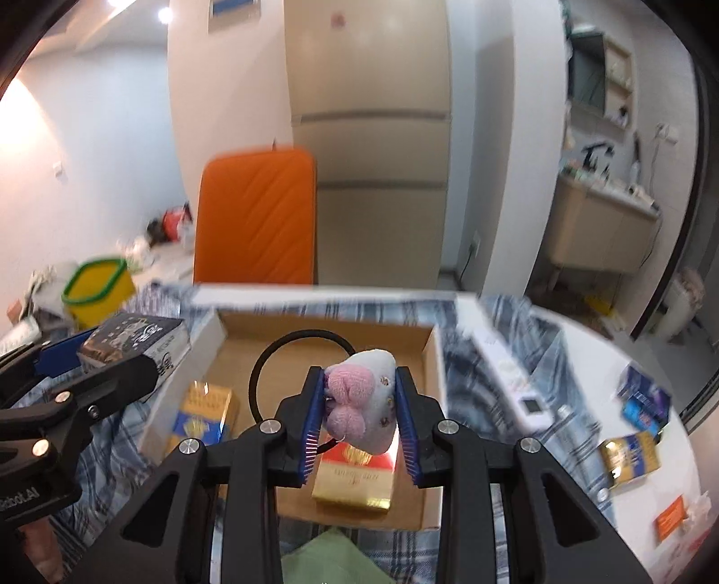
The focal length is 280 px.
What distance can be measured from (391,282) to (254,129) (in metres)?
1.073

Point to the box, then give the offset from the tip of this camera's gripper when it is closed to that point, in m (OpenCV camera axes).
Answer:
(323,322), offset (-0.037, -0.017, 0.142)

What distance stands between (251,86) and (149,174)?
2.005m

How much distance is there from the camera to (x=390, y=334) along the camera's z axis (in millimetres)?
268

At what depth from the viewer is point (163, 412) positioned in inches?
7.45

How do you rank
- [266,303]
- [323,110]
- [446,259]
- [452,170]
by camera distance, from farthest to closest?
[446,259]
[452,170]
[323,110]
[266,303]

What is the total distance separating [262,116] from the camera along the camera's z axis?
3.672ft

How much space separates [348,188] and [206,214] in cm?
48.8

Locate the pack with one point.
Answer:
(135, 341)

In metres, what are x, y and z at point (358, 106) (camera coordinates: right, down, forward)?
(-0.002, -0.610, 0.698)

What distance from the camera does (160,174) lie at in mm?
2192

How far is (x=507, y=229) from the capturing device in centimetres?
98.6

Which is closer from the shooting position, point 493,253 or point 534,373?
point 534,373

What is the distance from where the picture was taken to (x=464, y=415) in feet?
0.716

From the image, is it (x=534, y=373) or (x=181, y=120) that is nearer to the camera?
(x=534, y=373)

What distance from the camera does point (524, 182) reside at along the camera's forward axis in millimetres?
850

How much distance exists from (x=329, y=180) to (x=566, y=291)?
1.708 metres

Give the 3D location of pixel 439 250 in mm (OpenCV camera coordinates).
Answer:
(303, -198, 1006)

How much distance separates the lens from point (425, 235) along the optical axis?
97.2cm
